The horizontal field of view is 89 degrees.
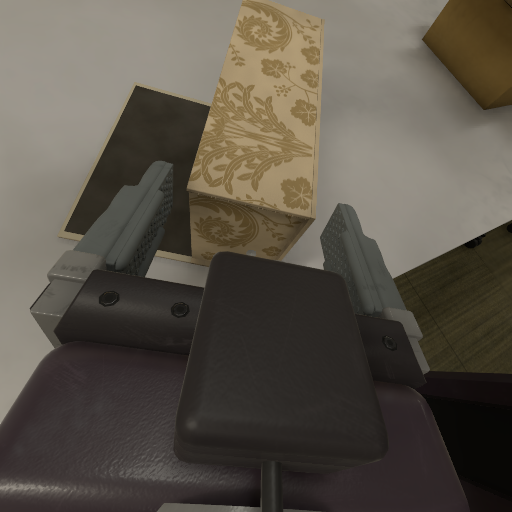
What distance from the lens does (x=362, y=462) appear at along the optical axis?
3.8cm

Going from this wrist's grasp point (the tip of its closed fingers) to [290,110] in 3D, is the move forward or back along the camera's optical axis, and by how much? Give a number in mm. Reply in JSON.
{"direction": "forward", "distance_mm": 39}

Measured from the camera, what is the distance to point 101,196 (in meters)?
0.27

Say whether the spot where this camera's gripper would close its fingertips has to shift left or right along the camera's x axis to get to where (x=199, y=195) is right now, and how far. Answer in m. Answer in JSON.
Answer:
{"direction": "left", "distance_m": 0.034}

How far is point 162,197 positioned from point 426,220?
0.36 meters

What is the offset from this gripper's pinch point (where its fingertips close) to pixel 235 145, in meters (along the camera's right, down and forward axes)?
(-0.012, -0.041, 0.015)

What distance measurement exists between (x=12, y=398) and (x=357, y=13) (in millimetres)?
803

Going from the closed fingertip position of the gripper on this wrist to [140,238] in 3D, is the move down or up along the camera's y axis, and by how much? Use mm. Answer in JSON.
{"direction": "down", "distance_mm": 24}

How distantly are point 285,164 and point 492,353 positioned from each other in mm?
1536

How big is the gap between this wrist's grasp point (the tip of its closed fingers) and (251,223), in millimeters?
32

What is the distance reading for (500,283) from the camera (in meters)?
1.34

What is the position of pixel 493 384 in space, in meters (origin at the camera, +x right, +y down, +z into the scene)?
(0.418, 0.226, 0.456)

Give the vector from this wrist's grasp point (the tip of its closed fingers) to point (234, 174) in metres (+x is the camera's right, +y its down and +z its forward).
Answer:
(-0.012, -0.019, 0.006)

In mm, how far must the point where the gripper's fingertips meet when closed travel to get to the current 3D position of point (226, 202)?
21

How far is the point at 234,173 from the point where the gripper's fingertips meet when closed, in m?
0.02

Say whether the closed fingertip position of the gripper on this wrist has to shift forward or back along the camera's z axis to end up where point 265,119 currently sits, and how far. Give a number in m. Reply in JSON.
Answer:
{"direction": "forward", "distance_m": 0.029}

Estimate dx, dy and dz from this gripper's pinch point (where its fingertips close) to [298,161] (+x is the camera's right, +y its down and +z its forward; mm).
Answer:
(30, -33, 21)

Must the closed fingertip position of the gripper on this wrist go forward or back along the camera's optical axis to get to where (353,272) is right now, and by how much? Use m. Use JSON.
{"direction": "back", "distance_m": 0.041}

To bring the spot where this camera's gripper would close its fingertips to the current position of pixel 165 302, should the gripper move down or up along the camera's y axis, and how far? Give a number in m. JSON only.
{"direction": "down", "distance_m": 0.043}

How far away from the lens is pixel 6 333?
0.21 meters
